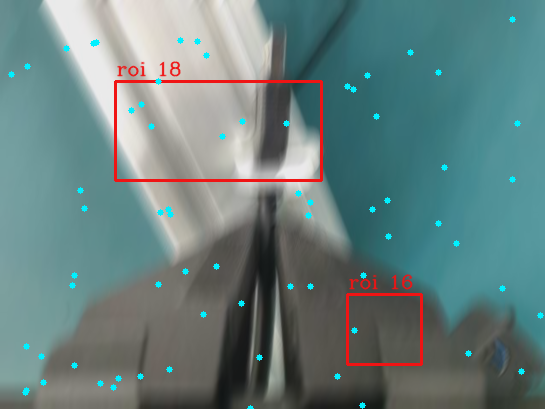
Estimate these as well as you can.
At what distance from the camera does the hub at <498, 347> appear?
Approximately 260 millimetres
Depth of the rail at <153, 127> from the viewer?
Approximately 183 millimetres
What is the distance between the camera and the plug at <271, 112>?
Approximately 133 millimetres
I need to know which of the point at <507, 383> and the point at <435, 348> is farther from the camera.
The point at <507, 383>
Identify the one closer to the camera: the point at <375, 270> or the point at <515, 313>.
The point at <375, 270>
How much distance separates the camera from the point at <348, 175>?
Approximately 238 millimetres
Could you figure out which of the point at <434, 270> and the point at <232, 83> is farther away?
The point at <434, 270>
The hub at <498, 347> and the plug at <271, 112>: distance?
Approximately 188 millimetres
